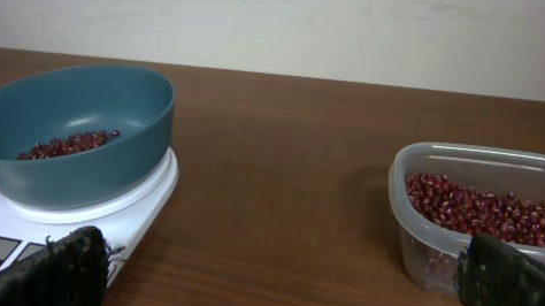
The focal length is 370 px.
Tell me how far into the scene the scale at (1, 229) sits, measured from the camera. -> 298 millimetres.
Tell me the sideways offset of the scale relative to the end effector. -> 233 millimetres to the left.
Is the bowl at (60, 102) located on the left relative to the gripper in this image? Answer yes or no. -> Yes.
Determine if the end effector, advanced 190 millimetres along its pointing direction, would still be short of the bowl at (60, 102). Answer yes or no. -> Yes.
